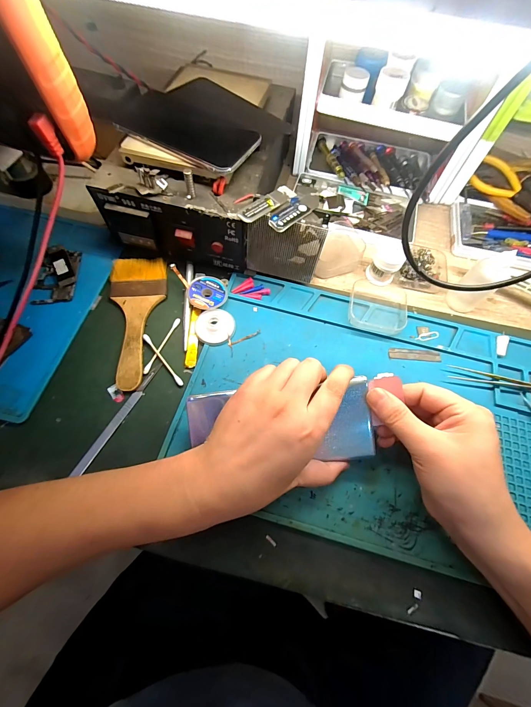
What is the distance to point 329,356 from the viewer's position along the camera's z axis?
1.027ft

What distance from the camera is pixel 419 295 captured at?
0.363 m

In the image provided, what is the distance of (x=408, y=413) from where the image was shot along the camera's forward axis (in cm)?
22.9

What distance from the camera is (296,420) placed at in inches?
8.27

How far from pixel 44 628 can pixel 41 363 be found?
0.865 meters

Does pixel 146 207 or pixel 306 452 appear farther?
pixel 146 207

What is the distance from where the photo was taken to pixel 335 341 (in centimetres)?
31.9

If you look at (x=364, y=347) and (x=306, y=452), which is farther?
(x=364, y=347)

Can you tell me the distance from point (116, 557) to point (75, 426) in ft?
2.655

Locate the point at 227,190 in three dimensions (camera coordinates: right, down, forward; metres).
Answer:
(-0.038, -0.165, 0.292)

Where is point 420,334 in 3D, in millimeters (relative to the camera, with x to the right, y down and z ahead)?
(177, -21, 330)

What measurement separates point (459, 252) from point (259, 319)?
28.9 centimetres

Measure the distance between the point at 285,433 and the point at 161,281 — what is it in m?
0.239

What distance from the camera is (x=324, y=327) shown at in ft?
1.068

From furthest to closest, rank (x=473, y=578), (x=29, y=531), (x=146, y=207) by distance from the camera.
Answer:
(x=146, y=207), (x=473, y=578), (x=29, y=531)

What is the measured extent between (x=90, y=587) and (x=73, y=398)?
0.840 meters

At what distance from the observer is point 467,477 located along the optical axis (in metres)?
0.195

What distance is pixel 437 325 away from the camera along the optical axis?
1.099 ft

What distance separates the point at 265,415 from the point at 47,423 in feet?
0.699

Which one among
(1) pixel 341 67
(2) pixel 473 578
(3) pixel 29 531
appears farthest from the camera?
(1) pixel 341 67

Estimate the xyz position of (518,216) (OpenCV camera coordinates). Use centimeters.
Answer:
(34.4, -18.6, 39.3)

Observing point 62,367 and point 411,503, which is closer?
point 411,503

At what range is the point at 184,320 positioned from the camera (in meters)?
0.322
